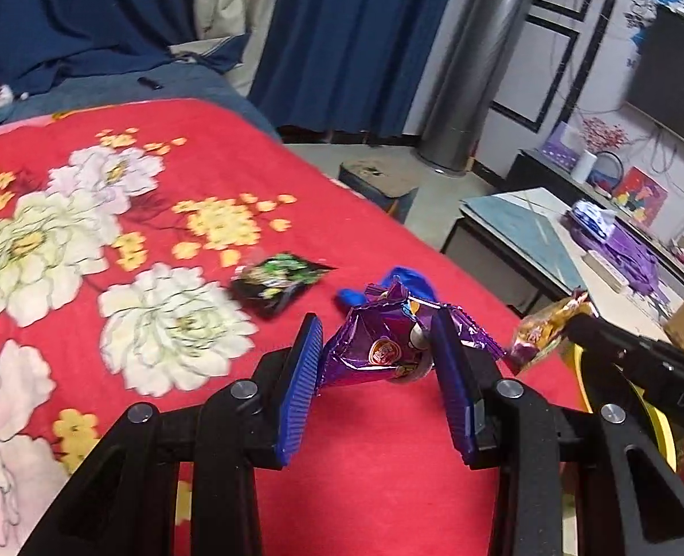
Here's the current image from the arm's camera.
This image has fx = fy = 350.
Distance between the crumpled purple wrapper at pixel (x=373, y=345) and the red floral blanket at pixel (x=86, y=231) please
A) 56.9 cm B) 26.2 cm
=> B)
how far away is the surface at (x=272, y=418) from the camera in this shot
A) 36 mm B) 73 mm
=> B)
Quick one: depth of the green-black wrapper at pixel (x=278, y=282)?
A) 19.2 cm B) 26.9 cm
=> B)
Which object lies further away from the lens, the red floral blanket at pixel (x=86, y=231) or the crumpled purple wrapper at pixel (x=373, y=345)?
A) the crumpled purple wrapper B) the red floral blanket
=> B)
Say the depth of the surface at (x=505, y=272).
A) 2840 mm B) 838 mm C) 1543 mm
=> B)
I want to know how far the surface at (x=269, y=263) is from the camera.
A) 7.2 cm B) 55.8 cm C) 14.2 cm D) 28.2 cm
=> D)
